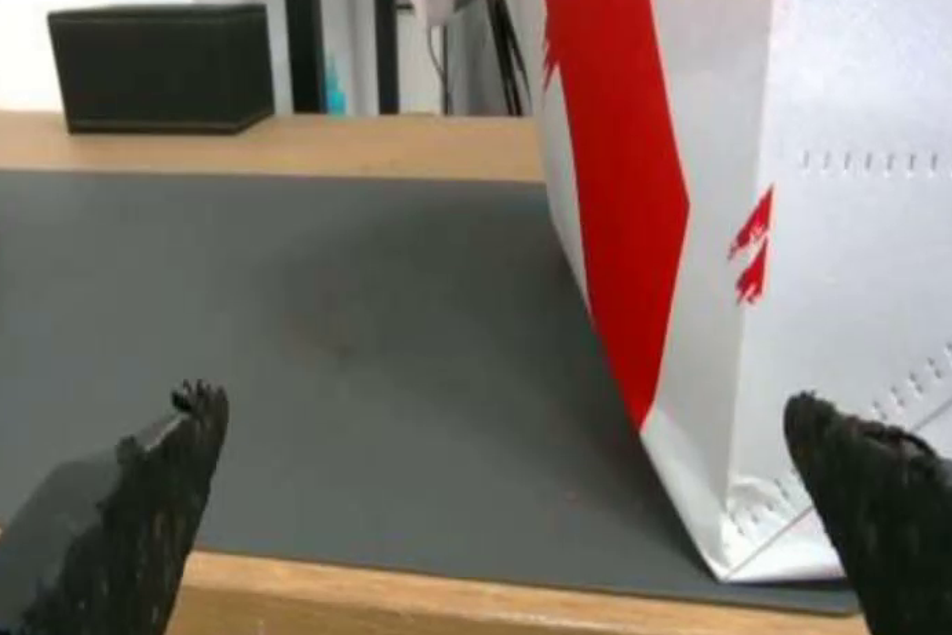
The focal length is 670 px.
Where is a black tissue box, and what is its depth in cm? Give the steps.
Position in the image: (142, 69)
Opposite edges: (57, 68), (270, 68)
Size in the image = 270 − 57 = 213 px
Actual size ≈ 22.9 cm
Depth = focal length × actual size ÷ size in the image = 670 × 22.9 ÷ 213 = 72.0 cm
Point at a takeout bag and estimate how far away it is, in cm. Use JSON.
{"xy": [827, 127], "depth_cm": 17.8}
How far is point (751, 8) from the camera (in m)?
0.170
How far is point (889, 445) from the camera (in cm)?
10.1
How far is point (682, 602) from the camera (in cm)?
22.7
